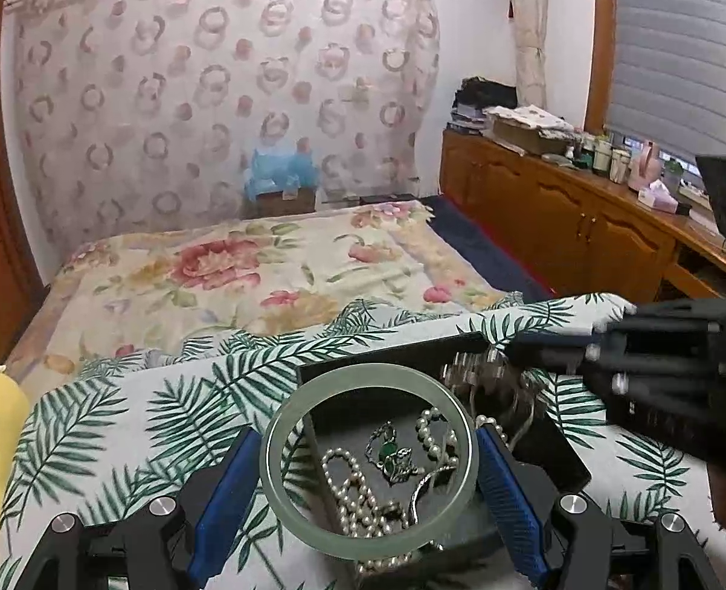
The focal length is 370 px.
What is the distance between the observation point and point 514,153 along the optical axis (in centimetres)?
162.2

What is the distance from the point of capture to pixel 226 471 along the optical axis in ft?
0.283

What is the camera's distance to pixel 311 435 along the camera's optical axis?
17.7cm

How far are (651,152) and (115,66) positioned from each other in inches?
97.34

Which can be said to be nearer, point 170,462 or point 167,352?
point 170,462

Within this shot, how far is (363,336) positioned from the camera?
32.4cm

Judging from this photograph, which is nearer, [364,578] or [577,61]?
[364,578]

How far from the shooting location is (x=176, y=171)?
5.596ft

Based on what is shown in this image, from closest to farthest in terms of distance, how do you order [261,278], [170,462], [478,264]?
[170,462]
[261,278]
[478,264]

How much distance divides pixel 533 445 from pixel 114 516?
0.272 m

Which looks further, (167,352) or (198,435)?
(167,352)

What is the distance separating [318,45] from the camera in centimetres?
163.2

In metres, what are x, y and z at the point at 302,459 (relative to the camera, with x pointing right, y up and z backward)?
(-0.040, -0.106, -0.222)

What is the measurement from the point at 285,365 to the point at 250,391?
0.037 meters

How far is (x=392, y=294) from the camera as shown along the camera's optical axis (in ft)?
3.009

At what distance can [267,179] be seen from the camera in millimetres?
1853

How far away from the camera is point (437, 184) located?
229.2cm

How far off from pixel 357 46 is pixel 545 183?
1.200 meters

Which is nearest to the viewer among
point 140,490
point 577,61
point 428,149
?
point 140,490

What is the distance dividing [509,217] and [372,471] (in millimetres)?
1774

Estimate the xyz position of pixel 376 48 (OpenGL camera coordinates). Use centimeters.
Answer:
(6.7, 136.0, -170.6)

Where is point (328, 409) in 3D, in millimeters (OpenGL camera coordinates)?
(-22, -73, -230)

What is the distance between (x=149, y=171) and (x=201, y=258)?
3.311 ft
